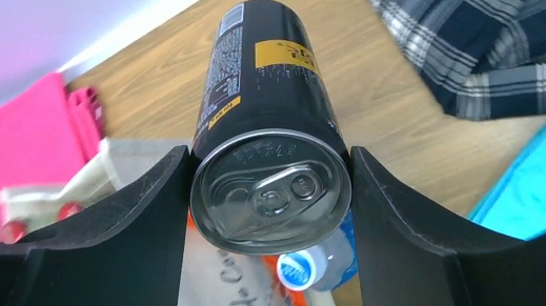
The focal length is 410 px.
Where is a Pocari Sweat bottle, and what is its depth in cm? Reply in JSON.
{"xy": [324, 266], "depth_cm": 29.4}
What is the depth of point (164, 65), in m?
0.636
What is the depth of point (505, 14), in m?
0.398
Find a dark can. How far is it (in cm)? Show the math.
Pixel: (270, 194)
Edge pixels: (197, 126), (337, 126)
Size in pixels = 337 − 197 = 140 px
Real size ≈ 4.9 cm
Depth = focal length × real size / size in pixels = 410 × 4.9 / 140 = 14.4 cm
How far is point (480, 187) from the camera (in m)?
0.433
